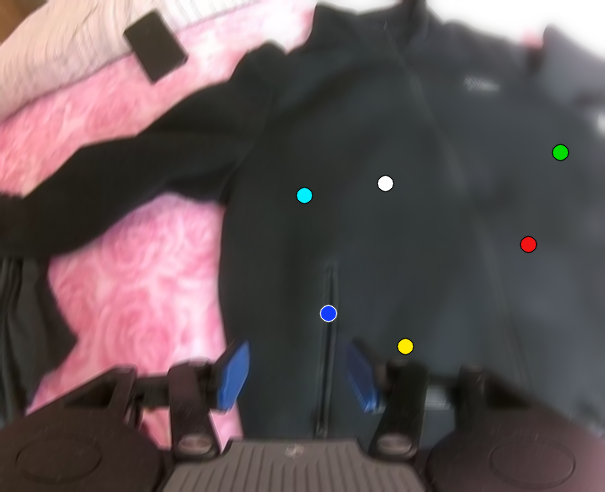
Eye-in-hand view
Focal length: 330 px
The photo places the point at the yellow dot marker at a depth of 270 millimeters.
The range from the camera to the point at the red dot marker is 289 millimeters.
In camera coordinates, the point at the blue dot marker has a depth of 288 millimeters.
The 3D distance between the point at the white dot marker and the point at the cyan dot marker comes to 82 millimeters.
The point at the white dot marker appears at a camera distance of 332 millimeters.
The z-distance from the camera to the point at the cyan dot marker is 335 millimeters.
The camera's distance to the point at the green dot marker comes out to 325 millimeters.
